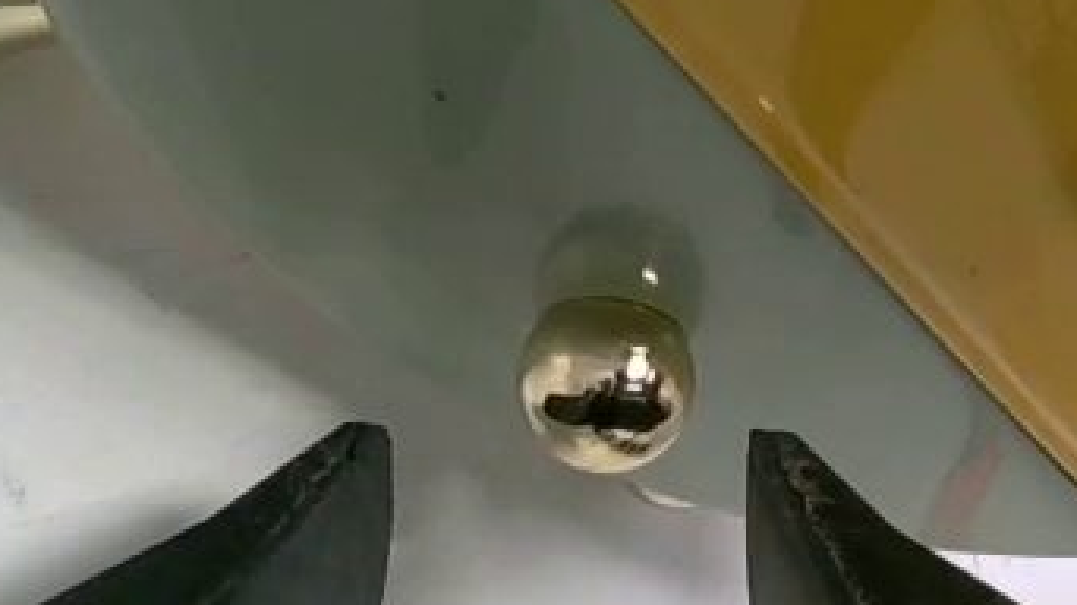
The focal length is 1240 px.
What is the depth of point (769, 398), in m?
0.172
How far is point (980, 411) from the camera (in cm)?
16.9
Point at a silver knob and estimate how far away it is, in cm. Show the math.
Pixel: (609, 373)
Endpoints: (607, 297), (607, 471)
Apparent span = 471 - 297 = 174 px
Real span ≈ 2.3 cm
Distance from the camera = focal length * real span / apparent span = 1240 * 2.3 / 174 = 16.4 cm
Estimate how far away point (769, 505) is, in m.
0.122
